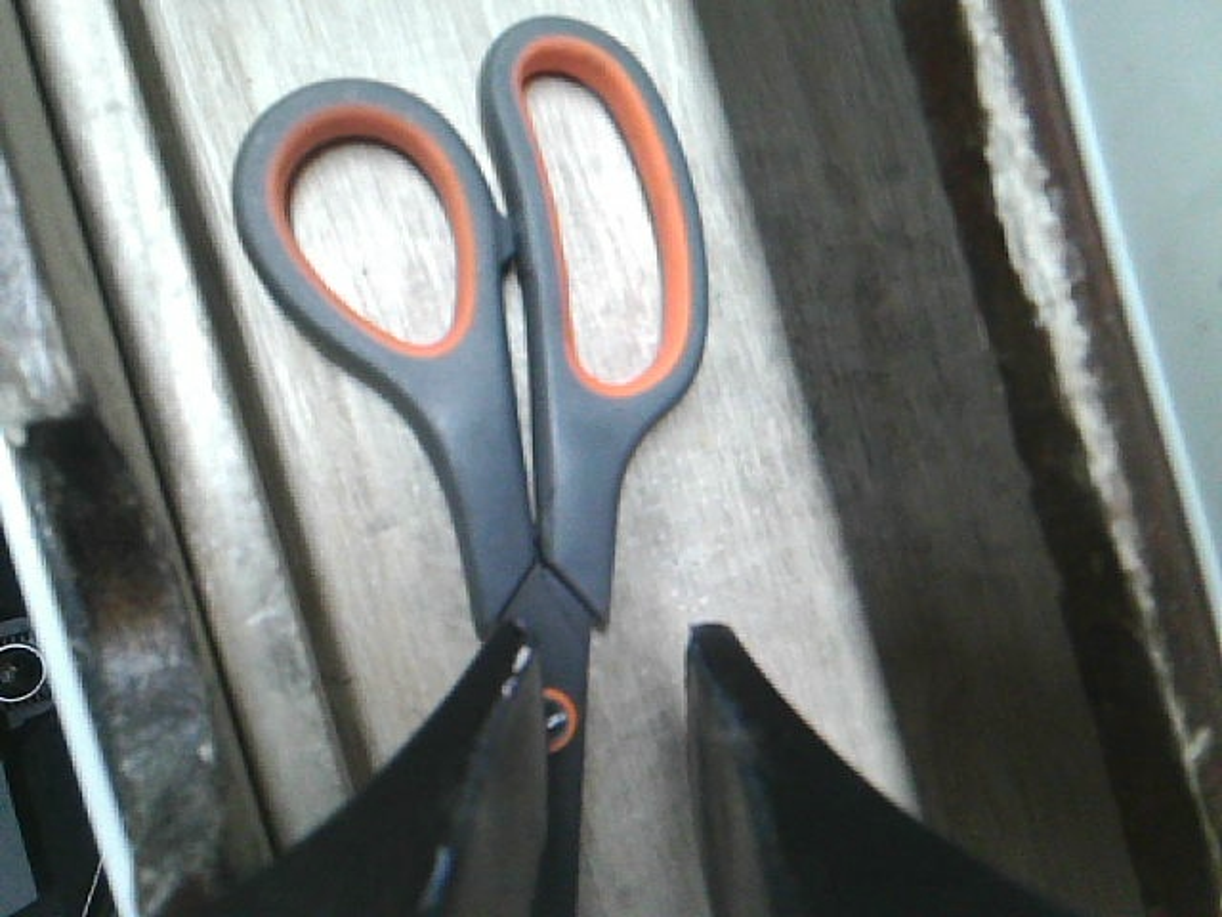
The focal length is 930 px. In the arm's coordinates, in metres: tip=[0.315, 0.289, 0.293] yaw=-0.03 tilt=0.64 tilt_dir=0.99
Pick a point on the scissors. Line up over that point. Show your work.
Scissors: at (554, 480)
Where the gripper would land: (532, 673)
Gap right in the picture ~ 0.003 m
Gap up in the picture ~ 0.032 m
Picture right, in the arm's axes = (cos(yaw), sin(yaw)) = (cos(-0.03), sin(-0.03)) = (1.000, -0.030)
Picture up, in the arm's axes = (-sin(yaw), cos(yaw)) = (0.030, 1.000)
Move = gap right * picture right + gap up * picture up = 0.003 * (1.000, -0.030) + 0.032 * (0.030, 1.000) = (0.004, 0.032) m
Target = tip + move = (0.315, 0.289) + (0.004, 0.032) = (0.319, 0.321) m
Length of the move = sqrt(0.004**2 + 0.032**2) = 0.032 m
Lined up before moving (within 0.02 m)? 0.032 >= 0.02, so no
